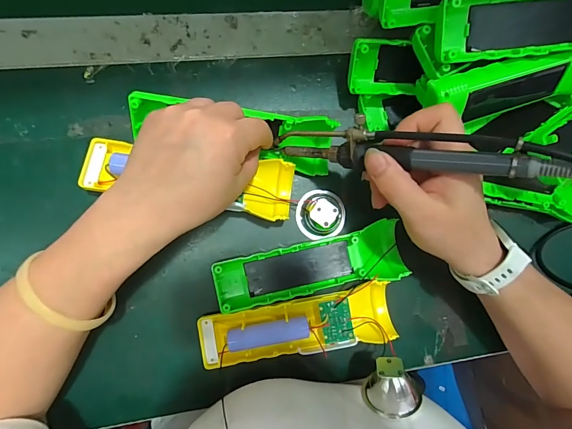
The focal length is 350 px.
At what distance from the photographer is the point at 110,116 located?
0.976 ft

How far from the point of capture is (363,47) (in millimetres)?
269

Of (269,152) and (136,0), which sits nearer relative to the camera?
(269,152)

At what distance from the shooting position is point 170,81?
0.301 m

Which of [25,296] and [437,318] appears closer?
[25,296]

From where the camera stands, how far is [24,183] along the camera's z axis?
28.8 cm

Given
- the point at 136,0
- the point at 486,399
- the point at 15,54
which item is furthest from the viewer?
the point at 486,399

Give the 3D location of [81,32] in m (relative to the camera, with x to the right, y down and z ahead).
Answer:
(-0.169, -0.151, 0.294)

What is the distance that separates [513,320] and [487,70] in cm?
19.2

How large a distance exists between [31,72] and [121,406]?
0.283 m

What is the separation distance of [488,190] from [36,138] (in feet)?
1.298

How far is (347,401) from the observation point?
0.868ft

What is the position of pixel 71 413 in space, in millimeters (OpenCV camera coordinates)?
(-170, 159, 284)

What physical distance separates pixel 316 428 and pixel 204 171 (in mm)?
191

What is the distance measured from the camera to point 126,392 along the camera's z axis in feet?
0.958

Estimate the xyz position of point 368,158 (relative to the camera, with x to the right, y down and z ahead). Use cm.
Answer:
(5.6, -3.8, 23.1)

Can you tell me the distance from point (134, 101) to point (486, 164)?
0.249 metres

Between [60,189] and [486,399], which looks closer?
[60,189]

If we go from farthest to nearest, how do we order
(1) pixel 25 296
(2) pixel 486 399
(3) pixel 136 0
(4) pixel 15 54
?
(2) pixel 486 399, (3) pixel 136 0, (4) pixel 15 54, (1) pixel 25 296

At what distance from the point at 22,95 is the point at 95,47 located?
0.069 meters

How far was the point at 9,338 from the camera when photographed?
213 millimetres

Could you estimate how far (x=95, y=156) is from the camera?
0.925ft

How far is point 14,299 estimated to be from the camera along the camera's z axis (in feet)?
0.700
